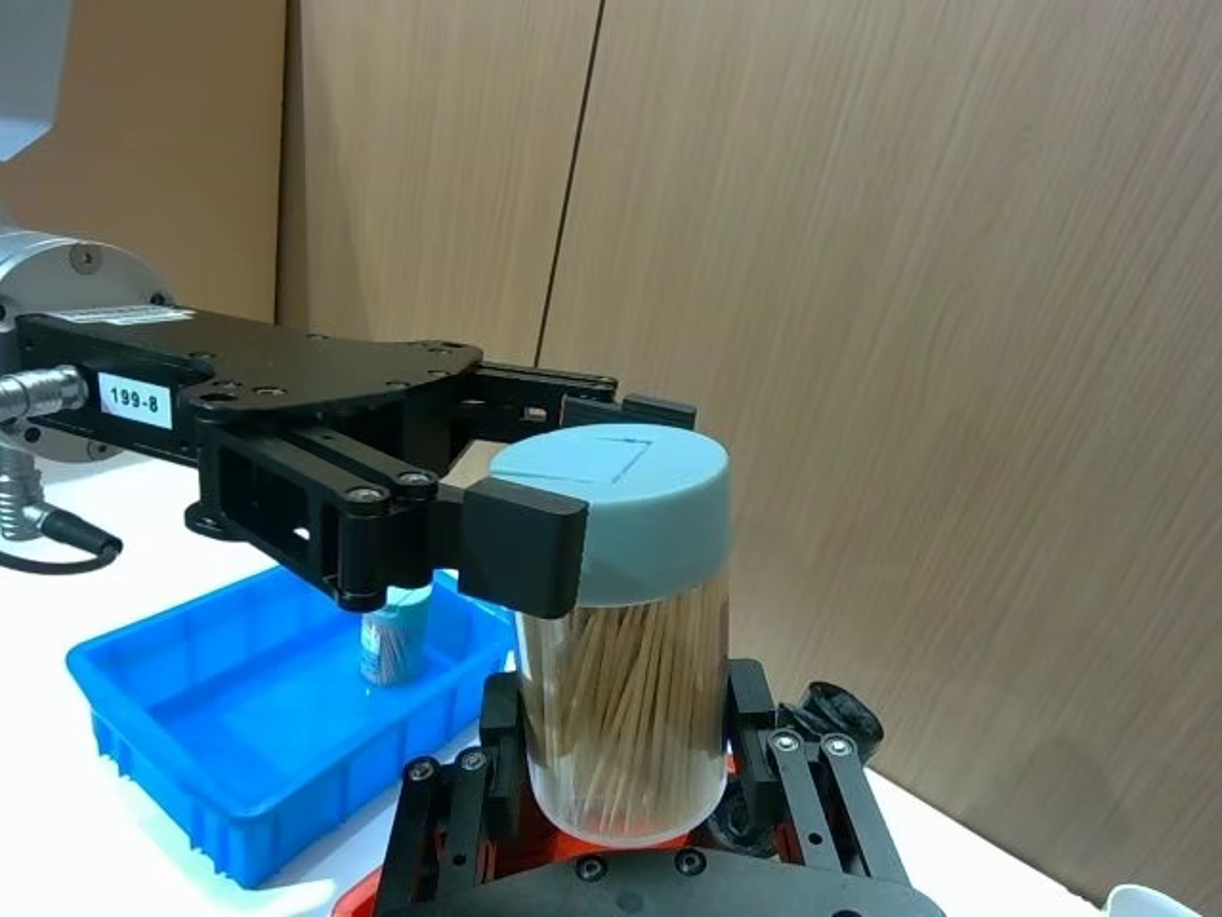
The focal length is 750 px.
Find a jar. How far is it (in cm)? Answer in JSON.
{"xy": [621, 677], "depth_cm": 12.8}
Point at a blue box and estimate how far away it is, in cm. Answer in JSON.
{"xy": [235, 707], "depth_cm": 51.5}
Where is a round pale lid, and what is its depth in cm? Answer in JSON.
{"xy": [652, 482], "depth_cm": 12.4}
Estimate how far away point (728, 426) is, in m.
0.612
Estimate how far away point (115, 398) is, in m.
0.162
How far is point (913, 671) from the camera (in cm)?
56.7
